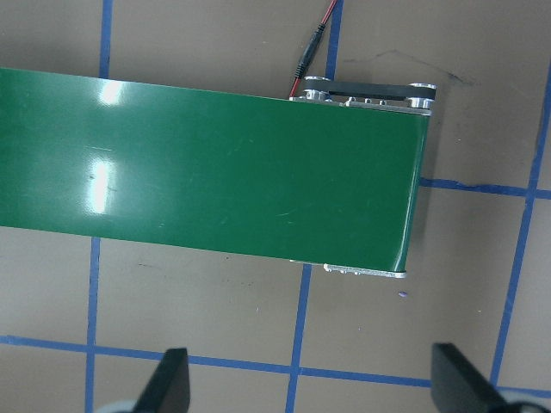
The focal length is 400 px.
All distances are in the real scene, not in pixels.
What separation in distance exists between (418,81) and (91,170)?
348mm

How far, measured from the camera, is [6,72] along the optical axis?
14.41 inches

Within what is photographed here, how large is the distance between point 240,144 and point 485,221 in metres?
0.290

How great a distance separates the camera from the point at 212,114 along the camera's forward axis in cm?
37.1

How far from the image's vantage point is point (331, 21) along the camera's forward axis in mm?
420

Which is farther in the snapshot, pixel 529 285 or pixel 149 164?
pixel 529 285

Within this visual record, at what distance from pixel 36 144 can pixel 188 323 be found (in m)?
0.253

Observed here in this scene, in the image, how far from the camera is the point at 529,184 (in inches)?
17.46

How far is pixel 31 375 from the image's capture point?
485 millimetres

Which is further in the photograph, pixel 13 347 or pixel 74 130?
pixel 13 347

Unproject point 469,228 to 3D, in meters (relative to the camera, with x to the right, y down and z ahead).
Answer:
(0.216, 0.026, 0.451)

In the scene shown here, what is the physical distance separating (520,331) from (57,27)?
626 mm

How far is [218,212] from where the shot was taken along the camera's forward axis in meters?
0.384

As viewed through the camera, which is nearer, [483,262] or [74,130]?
[74,130]

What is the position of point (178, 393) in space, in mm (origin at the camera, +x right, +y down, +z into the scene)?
(-33, 62, 131)

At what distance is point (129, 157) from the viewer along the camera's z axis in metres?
0.378

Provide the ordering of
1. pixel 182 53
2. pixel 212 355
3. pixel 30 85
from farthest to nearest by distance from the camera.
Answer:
1. pixel 212 355
2. pixel 182 53
3. pixel 30 85

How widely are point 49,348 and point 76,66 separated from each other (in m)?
0.333

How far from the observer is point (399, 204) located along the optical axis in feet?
1.250

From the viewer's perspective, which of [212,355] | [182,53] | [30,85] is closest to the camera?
[30,85]

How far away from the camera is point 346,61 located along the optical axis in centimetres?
42.6

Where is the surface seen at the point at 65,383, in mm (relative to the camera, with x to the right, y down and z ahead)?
(-261, 218, 486)

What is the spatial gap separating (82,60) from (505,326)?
0.568m
